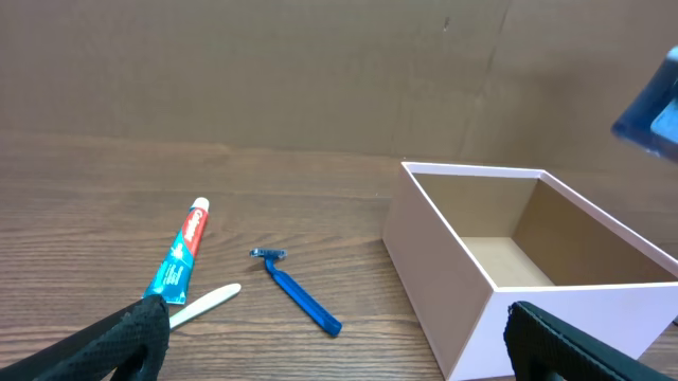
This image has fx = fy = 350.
Question: If motion from the blue razor @ (271,254)'s position to the toothpaste tube @ (167,285)'s position continued one more equal step, would it end up to the right or left of the toothpaste tube @ (167,285)?
Answer: left

Question: If you reflected this image in a mirror held along its bottom edge, would the reflection show the blue razor @ (271,254) to the left or right of the toothpaste tube @ (167,285)?
Answer: right

